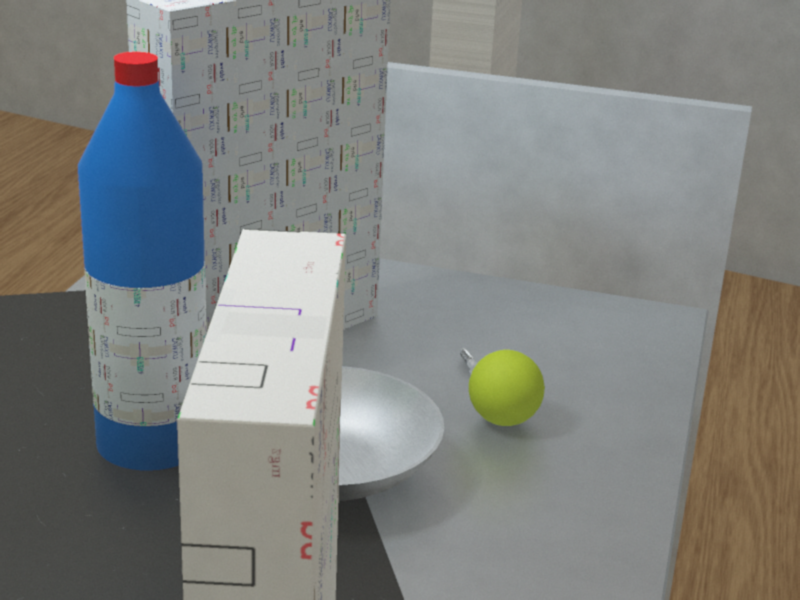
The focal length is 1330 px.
When the spot at (x=318, y=295) and the ball at (x=506, y=387) are compared by camera distance, the farther is the ball at (x=506, y=387).
The picture puts the bottle at (x=142, y=268) at a depth of 94.1 centimetres.
Seen from the camera, the spot at (x=105, y=344) lies at a depth of 97.6 centimetres.
The spot at (x=387, y=436) has a depth from the camera of 105.7 centimetres.
The camera depth at the spot at (x=189, y=578) is 56.4 centimetres.
The spot at (x=173, y=418) appears at a camera distance of 100.3 centimetres.
The spot at (x=171, y=451) is at a depth of 101.5 centimetres.
